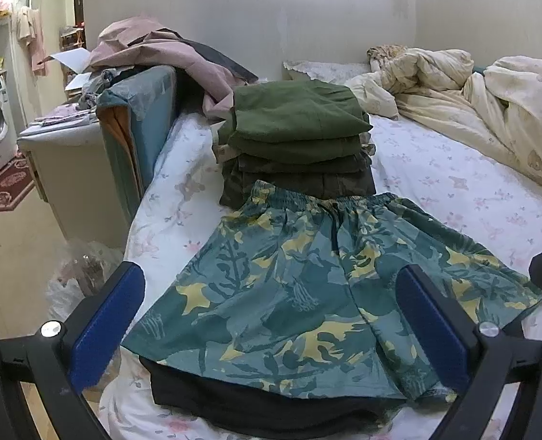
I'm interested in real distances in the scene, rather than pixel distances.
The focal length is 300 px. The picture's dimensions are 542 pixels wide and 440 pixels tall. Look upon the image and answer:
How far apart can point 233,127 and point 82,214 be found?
0.596m

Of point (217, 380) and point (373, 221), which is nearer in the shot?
point (217, 380)

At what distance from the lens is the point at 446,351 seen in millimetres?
70

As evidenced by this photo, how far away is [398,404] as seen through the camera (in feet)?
0.719

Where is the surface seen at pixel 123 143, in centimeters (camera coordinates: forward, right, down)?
(46.8, -26.3, -13.0)

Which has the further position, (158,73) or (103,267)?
(103,267)

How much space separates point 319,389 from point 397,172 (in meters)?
0.525

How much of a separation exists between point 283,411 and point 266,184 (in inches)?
13.84

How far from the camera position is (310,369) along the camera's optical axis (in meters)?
0.262

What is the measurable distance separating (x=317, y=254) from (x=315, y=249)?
1.2 centimetres

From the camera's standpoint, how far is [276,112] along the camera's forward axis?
50.0 cm

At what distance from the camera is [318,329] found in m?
0.298

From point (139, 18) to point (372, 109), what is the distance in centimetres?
121.8

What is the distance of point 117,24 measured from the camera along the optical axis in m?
1.105

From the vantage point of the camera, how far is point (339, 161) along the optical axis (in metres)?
0.518

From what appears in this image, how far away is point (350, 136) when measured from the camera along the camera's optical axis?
1.624 feet

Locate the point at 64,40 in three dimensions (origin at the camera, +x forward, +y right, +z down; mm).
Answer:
(2304, -2406, -1969)

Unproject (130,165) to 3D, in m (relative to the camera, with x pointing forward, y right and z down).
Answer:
(0.497, -0.260, -0.095)

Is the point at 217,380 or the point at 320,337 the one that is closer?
the point at 217,380

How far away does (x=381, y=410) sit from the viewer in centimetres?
21.2

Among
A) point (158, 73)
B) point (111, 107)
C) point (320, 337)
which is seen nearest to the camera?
point (320, 337)

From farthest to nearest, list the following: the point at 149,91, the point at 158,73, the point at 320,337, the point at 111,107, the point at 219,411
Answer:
the point at 158,73 → the point at 149,91 → the point at 111,107 → the point at 320,337 → the point at 219,411

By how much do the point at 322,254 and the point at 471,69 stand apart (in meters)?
1.041
